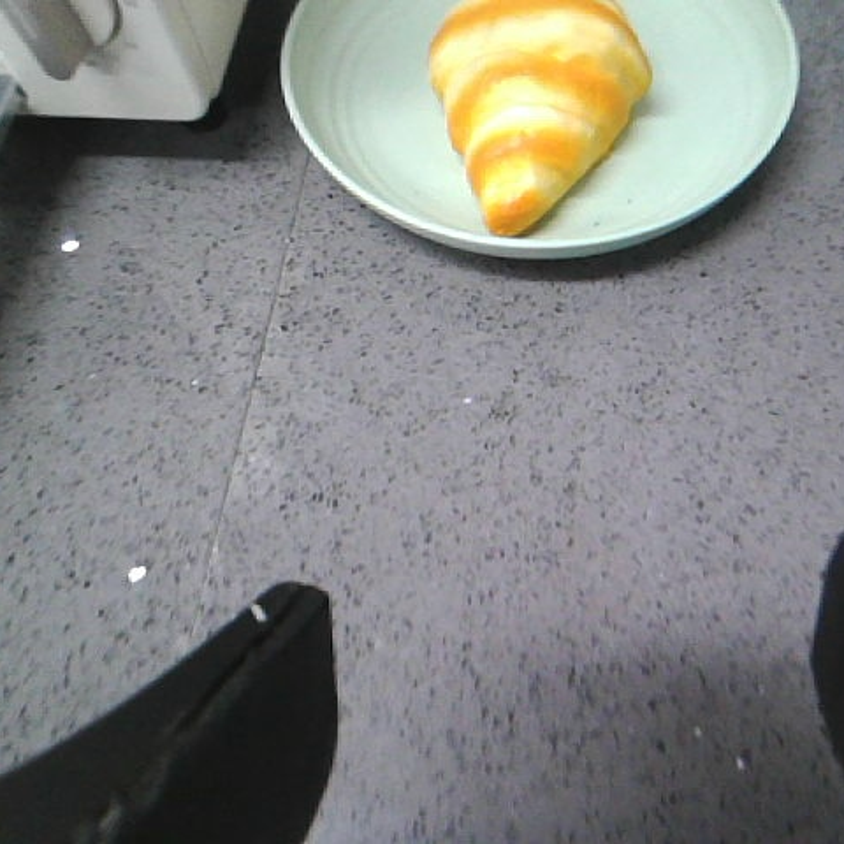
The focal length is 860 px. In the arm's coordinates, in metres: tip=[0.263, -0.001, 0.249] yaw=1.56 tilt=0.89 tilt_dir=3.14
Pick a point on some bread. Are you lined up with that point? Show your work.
Bread: pixel (540, 80)
Spot straight below the gripper: (577, 779)
Gap right in the image ≈ -0.008 m
Gap up in the image ≈ 0.220 m
Image right, in the arm's axes = (cos(yaw), sin(yaw)) = (cos(1.56), sin(1.56)) = (0.011, 1.000)
Image up, in the arm's axes = (-sin(yaw), cos(yaw)) = (-1.000, 0.011)
Move = gap right × image right + gap up × image up = -0.008 × (0.011, 1.000) + 0.220 × (-1.000, 0.011) = (-0.220, -0.006) m
New position = tip + move = (0.263, -0.001) + (-0.220, -0.006) = (0.043, -0.007) m
Length of the move = √((-0.220)² + (-0.006)²) = 0.220 m
Lined up (within 0.02 m)? 0.220 ≥ 0.02, so no
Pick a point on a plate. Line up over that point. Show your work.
Plate: pixel (364, 106)
Spot straight below the gripper: (577, 779)
Gap right in the image ≈ -0.080 m
Gap up in the image ≈ 0.246 m
Image right, in the arm's axes = (cos(yaw), sin(yaw)) = (cos(1.56), sin(1.56)) = (0.011, 1.000)
Image up, in the arm's axes = (-sin(yaw), cos(yaw)) = (-1.000, 0.011)
Move = gap right × image right + gap up × image up = -0.080 × (0.011, 1.000) + 0.246 × (-1.000, 0.011) = (-0.247, -0.077) m
New position = tip + move = (0.263, -0.001) + (-0.247, -0.077) = (0.016, -0.078) m
Length of the move = √((-0.247)² + (-0.077)²) = 0.259 m
Lined up before the move (within 0.02 m)? 0.259 ≥ 0.02, so no
